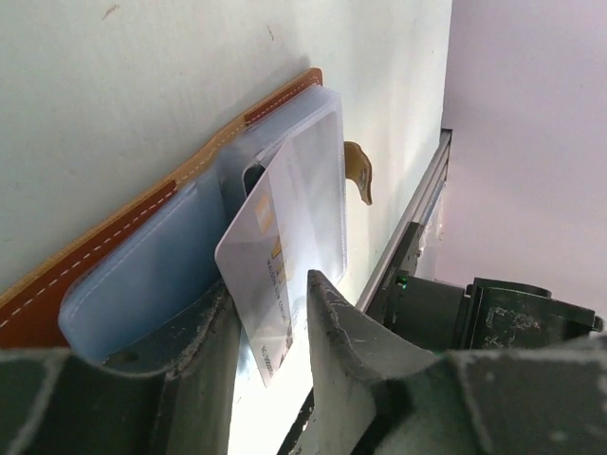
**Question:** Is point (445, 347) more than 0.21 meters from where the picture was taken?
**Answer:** yep

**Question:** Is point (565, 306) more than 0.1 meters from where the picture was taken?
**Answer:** yep

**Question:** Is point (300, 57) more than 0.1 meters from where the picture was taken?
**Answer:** yep

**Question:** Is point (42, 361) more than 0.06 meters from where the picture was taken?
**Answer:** nope

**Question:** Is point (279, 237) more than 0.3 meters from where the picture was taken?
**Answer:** nope

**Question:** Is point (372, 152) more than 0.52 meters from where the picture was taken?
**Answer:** nope

